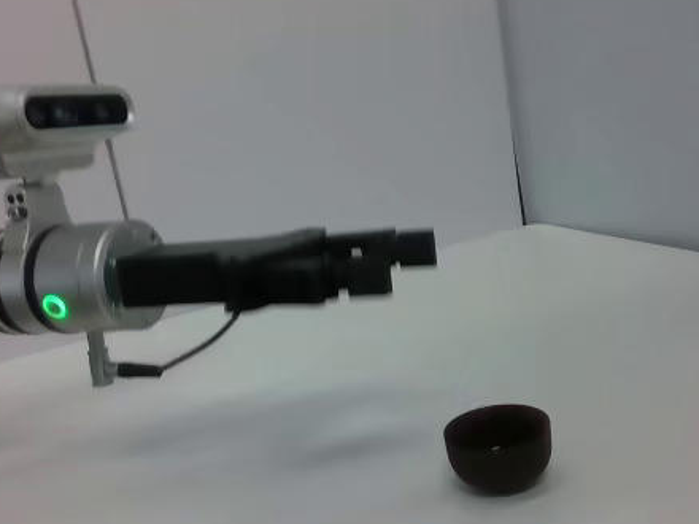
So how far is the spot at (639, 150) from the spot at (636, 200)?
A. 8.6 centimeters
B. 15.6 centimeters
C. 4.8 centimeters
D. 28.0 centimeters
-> C.
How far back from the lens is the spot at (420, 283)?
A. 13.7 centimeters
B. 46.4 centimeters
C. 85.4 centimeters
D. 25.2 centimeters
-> C.
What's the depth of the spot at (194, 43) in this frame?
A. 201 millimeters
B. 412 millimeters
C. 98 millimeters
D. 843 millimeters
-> D.
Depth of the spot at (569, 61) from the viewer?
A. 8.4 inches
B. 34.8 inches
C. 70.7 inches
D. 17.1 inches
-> B.
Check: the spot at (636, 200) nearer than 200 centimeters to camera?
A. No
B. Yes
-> B.
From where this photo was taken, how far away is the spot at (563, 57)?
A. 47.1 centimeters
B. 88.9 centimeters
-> B.
